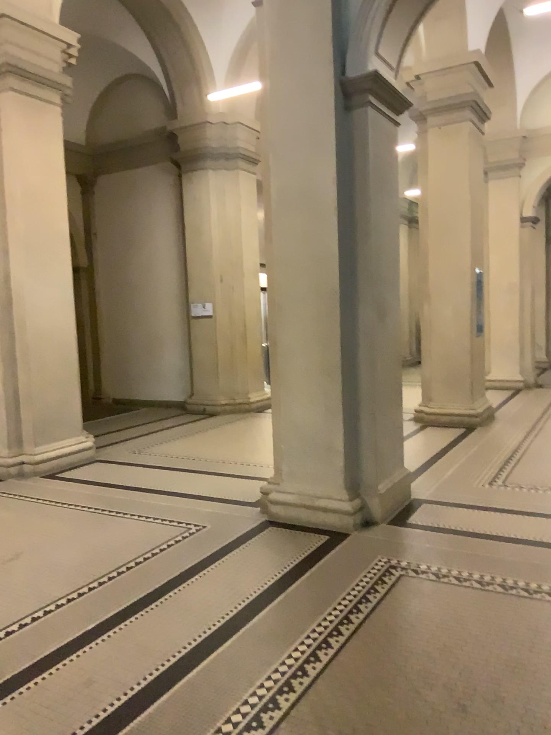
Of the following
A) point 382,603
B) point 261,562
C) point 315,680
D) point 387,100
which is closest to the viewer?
point 315,680

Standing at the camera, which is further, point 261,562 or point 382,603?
point 261,562

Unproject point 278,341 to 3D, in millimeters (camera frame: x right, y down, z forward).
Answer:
(31, -134, 4605)

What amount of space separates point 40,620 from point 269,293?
2634 mm

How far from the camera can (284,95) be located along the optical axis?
441 cm

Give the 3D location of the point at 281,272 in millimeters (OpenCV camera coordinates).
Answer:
(52, -644, 4531)

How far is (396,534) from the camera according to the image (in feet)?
13.8

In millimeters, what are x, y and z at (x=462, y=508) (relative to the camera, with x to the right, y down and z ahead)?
(1442, 1142, 4680)

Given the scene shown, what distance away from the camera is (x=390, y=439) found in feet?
14.9

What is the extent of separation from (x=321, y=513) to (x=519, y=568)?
1424 millimetres

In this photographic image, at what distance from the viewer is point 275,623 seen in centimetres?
307

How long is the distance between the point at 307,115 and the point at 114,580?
336 cm

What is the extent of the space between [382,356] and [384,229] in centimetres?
94

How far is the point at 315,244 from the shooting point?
4.38 m

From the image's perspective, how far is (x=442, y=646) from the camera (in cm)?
280

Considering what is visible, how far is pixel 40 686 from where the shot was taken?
2605mm

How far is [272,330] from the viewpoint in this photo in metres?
4.64

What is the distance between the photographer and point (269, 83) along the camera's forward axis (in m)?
4.45

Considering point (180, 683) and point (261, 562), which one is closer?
point (180, 683)

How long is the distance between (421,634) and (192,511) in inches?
93.7

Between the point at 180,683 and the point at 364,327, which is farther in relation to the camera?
the point at 364,327

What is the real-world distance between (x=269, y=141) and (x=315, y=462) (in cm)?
240

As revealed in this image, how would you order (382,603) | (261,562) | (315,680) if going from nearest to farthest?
1. (315,680)
2. (382,603)
3. (261,562)
